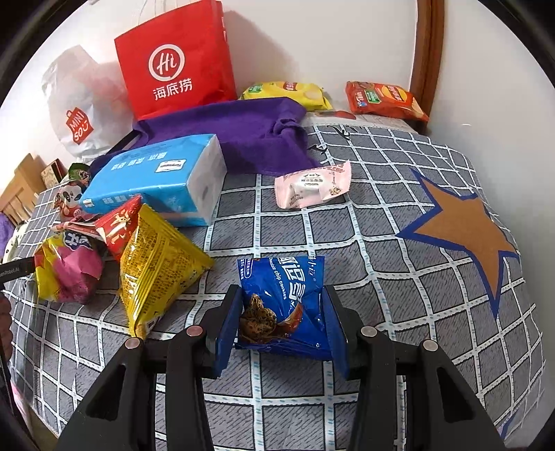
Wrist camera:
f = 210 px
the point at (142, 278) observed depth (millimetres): 108
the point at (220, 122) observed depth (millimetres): 341
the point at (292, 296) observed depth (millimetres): 109
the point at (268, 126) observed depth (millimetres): 301
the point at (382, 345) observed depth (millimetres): 65
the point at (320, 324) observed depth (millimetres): 103
